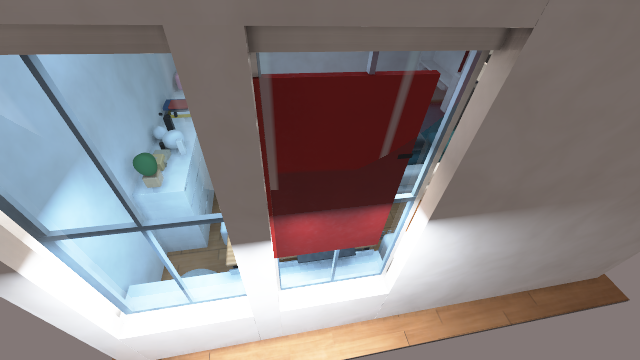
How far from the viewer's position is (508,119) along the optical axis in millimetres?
1130

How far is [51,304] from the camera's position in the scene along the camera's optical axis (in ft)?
4.788

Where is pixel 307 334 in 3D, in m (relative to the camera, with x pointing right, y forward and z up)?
(-0.117, 2.552, -1.448)

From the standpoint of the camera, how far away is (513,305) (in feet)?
9.378

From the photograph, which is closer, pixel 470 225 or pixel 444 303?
pixel 470 225

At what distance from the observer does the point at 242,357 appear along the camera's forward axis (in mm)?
2393

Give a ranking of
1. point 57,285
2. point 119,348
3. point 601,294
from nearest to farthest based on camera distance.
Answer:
point 57,285, point 119,348, point 601,294

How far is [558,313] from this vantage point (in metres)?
2.825

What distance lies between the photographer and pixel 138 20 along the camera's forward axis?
66.7cm

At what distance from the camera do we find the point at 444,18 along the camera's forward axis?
798mm

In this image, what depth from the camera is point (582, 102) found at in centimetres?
114.0

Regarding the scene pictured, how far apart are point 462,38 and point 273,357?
268.2 cm

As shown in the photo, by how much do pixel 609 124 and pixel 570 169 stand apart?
0.287m

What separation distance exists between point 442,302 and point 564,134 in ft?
6.702

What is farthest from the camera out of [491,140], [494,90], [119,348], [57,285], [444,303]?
[444,303]

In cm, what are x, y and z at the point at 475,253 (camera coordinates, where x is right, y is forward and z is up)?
(115.6, 202.5, -54.7)

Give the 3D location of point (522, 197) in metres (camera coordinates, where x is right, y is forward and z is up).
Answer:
(1.181, 1.588, -0.102)

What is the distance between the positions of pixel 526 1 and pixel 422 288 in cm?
212.9

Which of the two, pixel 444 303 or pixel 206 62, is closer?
pixel 206 62

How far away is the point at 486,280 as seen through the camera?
2.497m

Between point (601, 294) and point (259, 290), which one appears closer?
point (259, 290)

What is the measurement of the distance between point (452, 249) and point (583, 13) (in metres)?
1.454

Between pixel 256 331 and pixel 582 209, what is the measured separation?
2.604 meters
